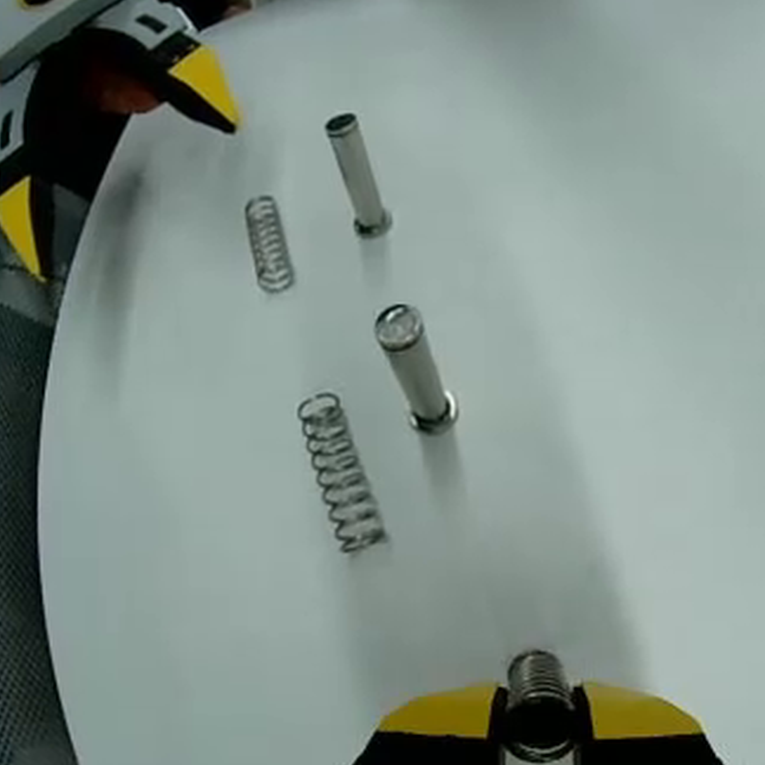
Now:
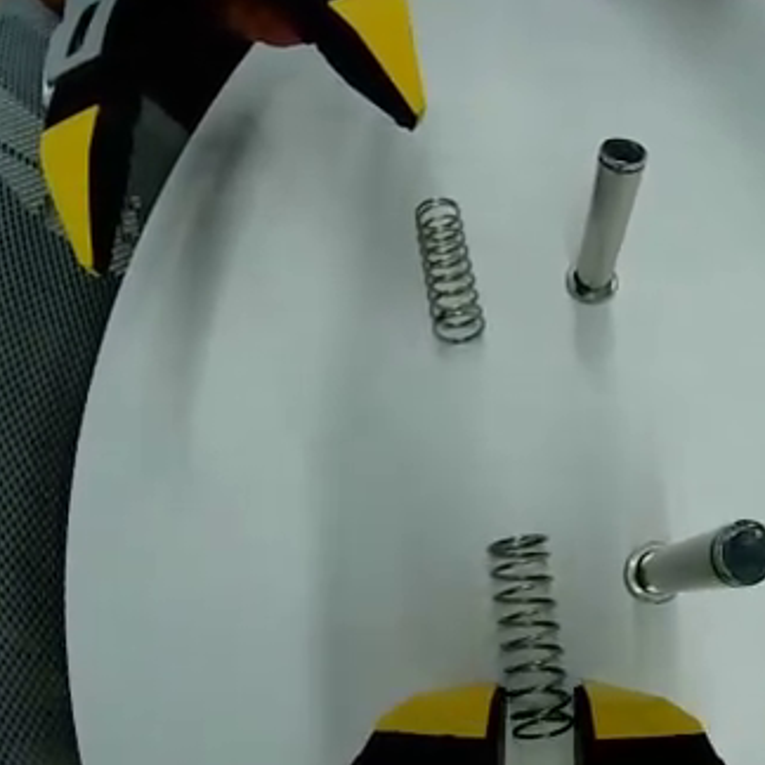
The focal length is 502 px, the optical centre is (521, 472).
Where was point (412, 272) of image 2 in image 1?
[246, 257]
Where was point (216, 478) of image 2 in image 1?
[136, 427]
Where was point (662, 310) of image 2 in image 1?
[435, 227]
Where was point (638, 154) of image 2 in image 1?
[348, 121]
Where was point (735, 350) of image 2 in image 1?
[498, 239]
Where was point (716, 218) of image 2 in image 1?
[487, 149]
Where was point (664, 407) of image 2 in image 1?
[437, 292]
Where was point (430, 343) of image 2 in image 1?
[268, 295]
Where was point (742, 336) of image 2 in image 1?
[504, 228]
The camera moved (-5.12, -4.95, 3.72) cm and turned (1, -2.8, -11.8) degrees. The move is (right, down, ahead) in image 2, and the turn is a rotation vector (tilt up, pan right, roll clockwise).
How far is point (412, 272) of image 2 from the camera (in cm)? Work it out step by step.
In image 1: (246, 257)
Lens distortion: too large to triangulate
Estimated depth ≈ 15.6 cm
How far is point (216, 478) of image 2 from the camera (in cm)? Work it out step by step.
In image 1: (136, 427)
Lens distortion: too large to triangulate
Estimated depth ≈ 13.5 cm
